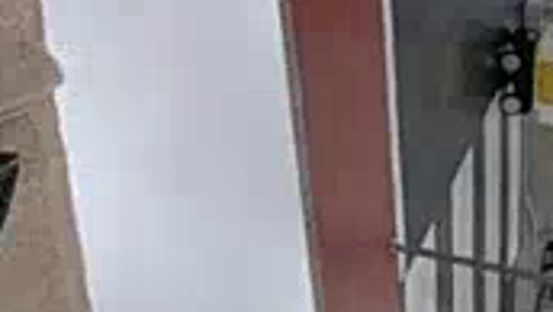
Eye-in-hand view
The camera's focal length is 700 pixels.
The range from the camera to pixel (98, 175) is 338 mm.
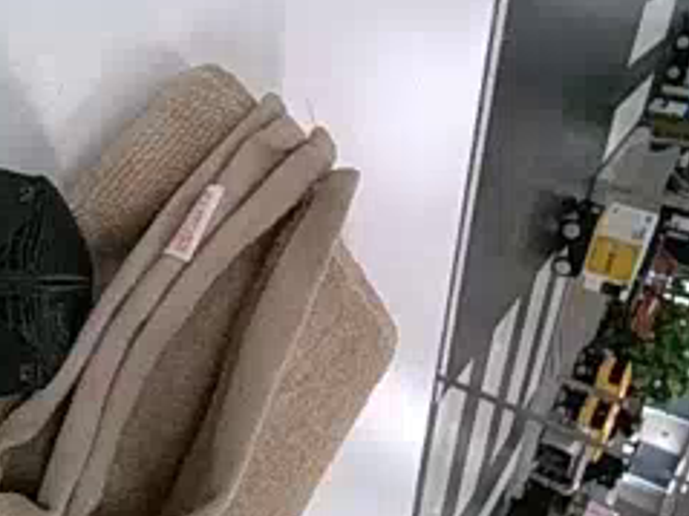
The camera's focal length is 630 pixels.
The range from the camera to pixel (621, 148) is 7124 mm.
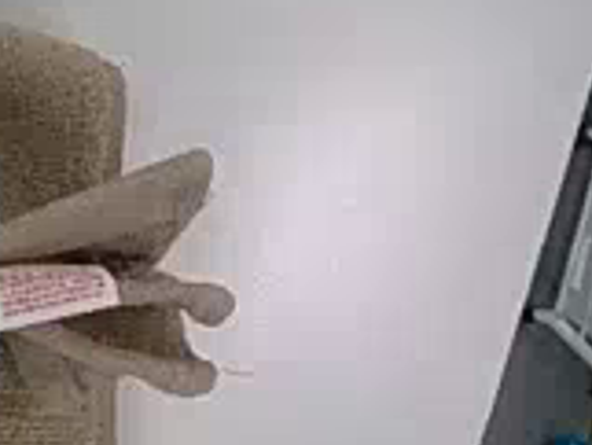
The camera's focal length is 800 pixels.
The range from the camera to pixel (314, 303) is 352 mm.
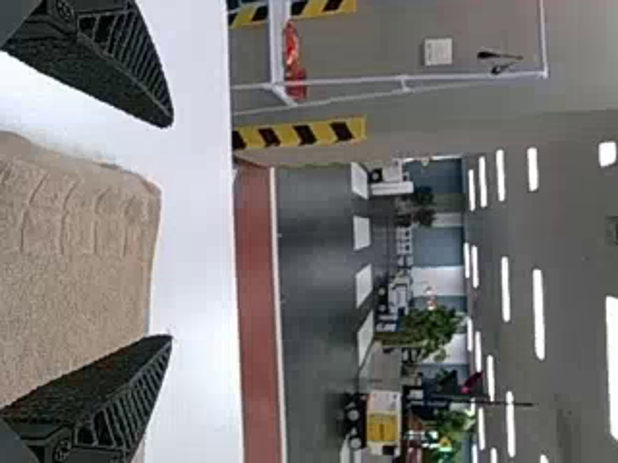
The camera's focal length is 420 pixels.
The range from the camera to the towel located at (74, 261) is 305 mm.
